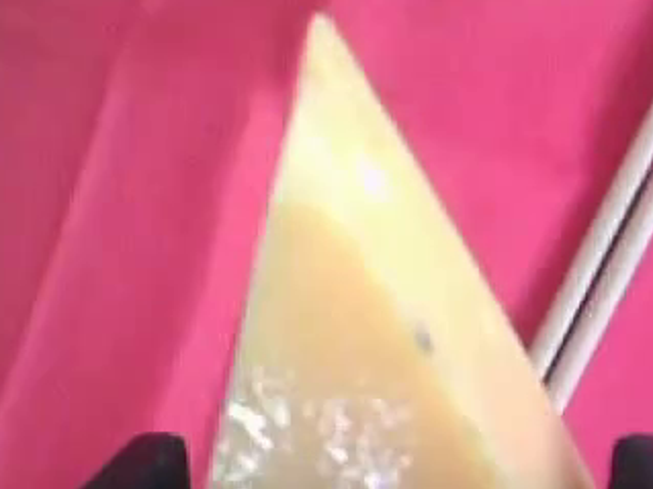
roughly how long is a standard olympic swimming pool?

50 metres

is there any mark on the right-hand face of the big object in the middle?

a small dark grey spot

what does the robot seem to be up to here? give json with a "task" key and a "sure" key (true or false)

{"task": "probably reaching to grasp the object between its fingers", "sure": false}

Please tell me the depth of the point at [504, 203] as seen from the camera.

273 millimeters.

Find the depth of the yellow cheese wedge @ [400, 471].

93 millimeters.

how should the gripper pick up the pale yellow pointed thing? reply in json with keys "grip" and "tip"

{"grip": "close gently on both sides of the wider part", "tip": "avoid grabbing the narrow point, since it could slip out"}

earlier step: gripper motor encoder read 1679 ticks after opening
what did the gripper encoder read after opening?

it read 1679 ticks after opening.

